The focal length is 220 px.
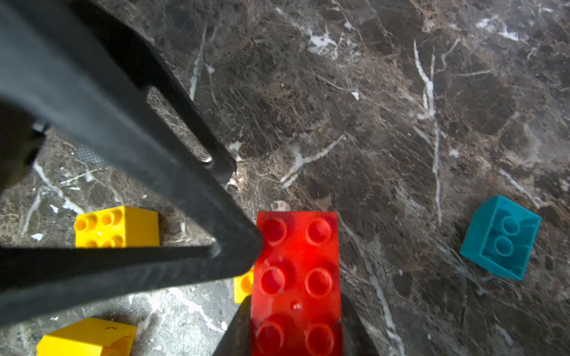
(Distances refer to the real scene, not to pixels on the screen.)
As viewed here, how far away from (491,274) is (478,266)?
1.1cm

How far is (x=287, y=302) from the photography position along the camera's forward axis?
0.07 metres

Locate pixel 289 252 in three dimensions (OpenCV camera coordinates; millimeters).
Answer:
(2, 26, 79)

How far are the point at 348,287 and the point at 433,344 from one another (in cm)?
7.3

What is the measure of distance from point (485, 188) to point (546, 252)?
6.5 cm

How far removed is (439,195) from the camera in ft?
0.60

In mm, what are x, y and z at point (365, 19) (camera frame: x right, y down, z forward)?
(83, -152, 225)

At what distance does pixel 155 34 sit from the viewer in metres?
0.23

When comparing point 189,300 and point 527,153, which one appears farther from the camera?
point 527,153

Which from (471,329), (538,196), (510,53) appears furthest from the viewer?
(510,53)

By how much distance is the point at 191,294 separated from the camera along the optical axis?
0.17 metres

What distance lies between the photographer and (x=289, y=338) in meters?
0.07

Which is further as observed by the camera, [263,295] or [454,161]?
[454,161]

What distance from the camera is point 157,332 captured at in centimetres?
16.5

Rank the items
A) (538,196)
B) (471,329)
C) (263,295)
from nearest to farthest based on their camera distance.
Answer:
(263,295) → (471,329) → (538,196)

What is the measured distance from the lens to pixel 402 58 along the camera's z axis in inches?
8.43

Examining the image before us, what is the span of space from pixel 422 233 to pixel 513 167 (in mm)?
104

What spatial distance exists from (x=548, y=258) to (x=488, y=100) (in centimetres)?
13.6

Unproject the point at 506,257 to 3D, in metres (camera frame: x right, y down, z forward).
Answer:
(0.162, 0.054, 0.152)

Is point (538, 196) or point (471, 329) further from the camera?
point (538, 196)

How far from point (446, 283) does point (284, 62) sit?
0.753 ft

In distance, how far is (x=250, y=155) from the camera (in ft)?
0.64

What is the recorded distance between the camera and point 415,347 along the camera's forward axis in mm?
158
